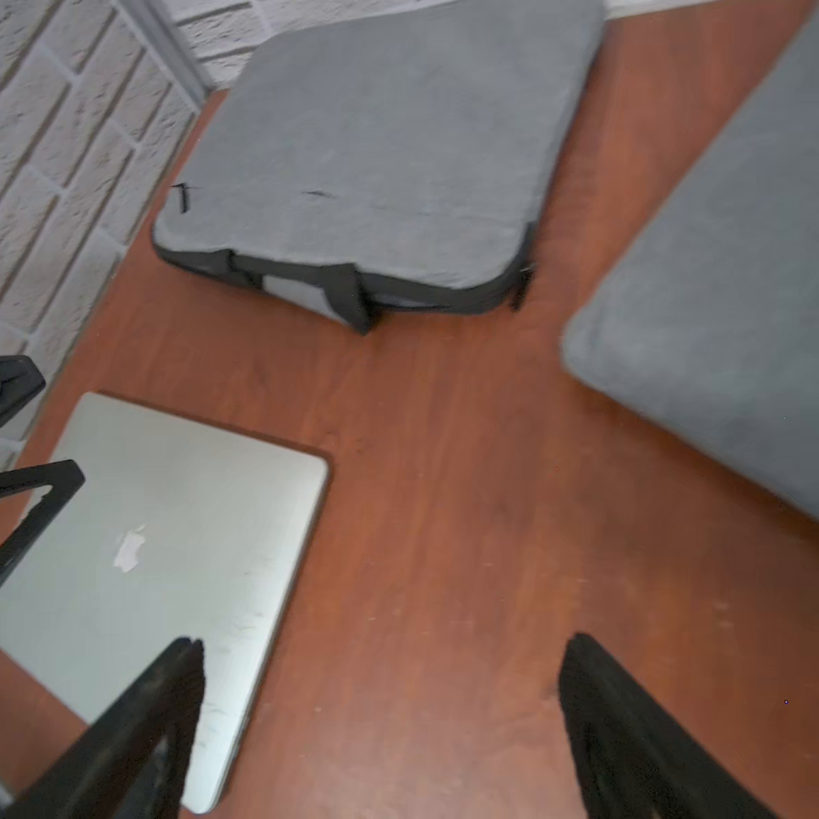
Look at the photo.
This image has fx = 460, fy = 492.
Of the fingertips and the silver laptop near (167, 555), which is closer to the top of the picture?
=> the silver laptop near (167, 555)
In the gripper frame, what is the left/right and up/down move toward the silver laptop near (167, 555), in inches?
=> left by 7.2, then down by 6.9
